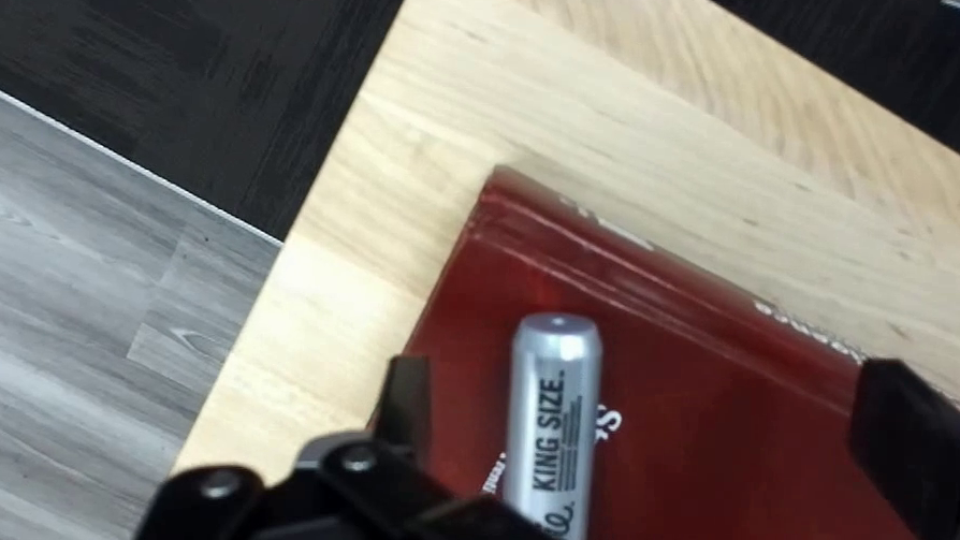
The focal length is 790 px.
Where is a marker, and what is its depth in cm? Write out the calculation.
Location: (552, 431)
Edges: (507, 428), (596, 434)
Size in pixels = sqrt((596 - 507)**2 + (434 - 428)**2) = 89 px
Physical size ~ 2.1 cm
Depth = focal length * physical size / size in pixels = 790 * 2.1 / 89 = 18.6 cm
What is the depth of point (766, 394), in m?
0.195
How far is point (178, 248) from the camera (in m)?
1.144
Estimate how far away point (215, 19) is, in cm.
105.1
